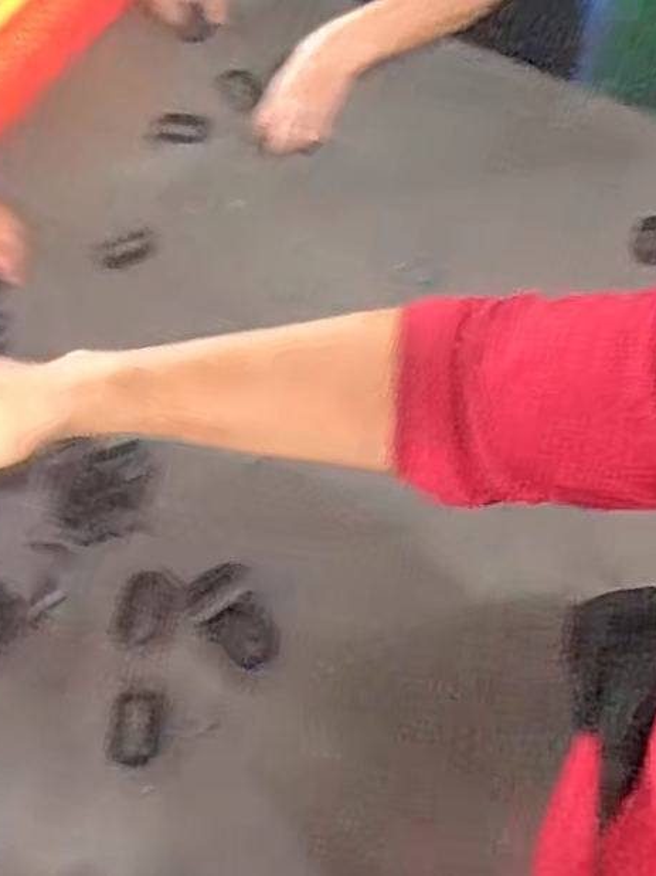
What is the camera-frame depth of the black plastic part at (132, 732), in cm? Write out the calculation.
Opposite edges: (142, 687), (130, 767)
Real span across the line of sight ≈ 7.0 cm
Span in the image = √((142 − 130)² + (767 − 687)²) = 81 px
Focal length ≈ 860 px
Distance = focal length × real span ÷ span in the image = 860 × 7.0 ÷ 81 = 74.3 cm
